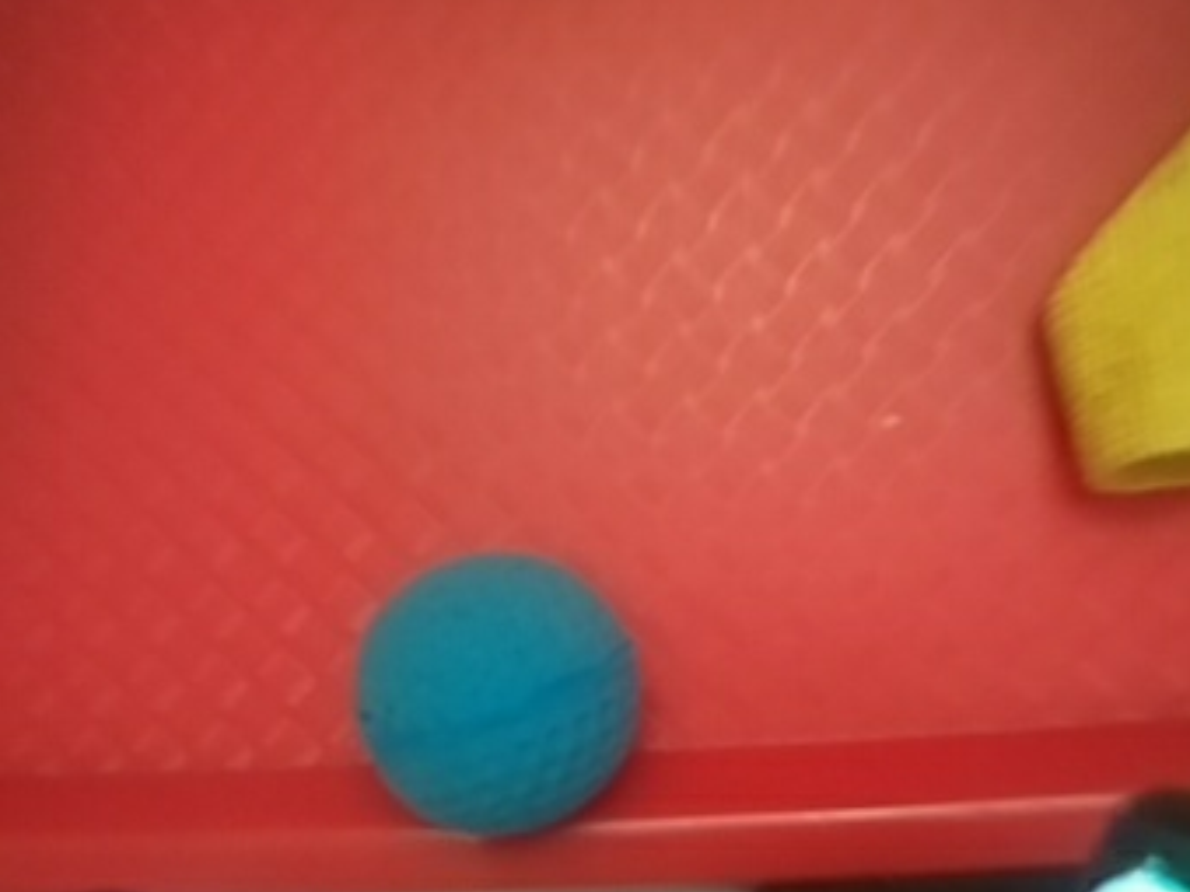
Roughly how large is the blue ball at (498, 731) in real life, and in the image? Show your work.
Actual span ~ 3.7 cm
Edges: (498, 557), (498, 834)
Apparent span = 834 - 557 = 277 px
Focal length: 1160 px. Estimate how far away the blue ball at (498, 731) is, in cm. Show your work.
Distance from the camera = focal length * actual span / apparent span = 1160 * 3.7 / 277 = 15.5 cm
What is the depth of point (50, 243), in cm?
19.8
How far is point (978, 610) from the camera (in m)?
0.18
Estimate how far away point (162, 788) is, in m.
0.19
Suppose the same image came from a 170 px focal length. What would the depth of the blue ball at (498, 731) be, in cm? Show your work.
Distance from the camera = focal length * actual span / apparent span = 170 * 3.7 / 277 = 2.3 cm
